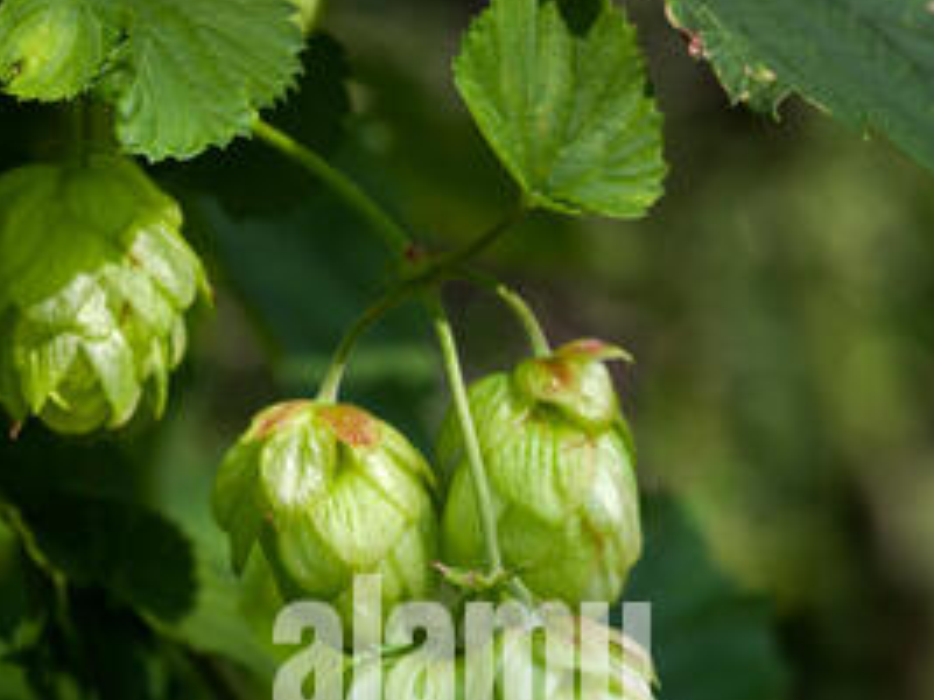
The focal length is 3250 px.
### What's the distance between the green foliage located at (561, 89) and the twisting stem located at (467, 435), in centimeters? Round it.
Approx. 4 cm

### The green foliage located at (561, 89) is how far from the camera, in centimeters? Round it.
Approx. 35 cm

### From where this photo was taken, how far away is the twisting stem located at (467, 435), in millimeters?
Approx. 342 mm

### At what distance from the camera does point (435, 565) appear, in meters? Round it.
Approx. 0.34 m

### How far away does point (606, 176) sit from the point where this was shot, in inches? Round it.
Approx. 14 in

